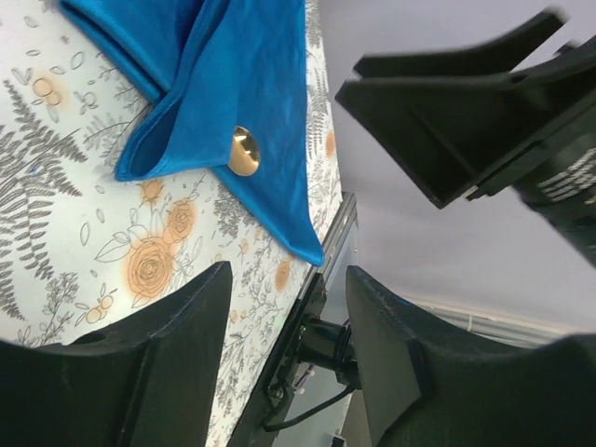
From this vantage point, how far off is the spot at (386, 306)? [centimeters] about 9.6 cm
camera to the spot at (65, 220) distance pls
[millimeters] about 190 mm
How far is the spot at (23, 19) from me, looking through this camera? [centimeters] about 16.0 cm
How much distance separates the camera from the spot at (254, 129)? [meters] about 0.340 m
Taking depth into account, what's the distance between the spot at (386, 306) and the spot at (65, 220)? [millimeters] about 173 mm
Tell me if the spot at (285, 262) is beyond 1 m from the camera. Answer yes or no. no
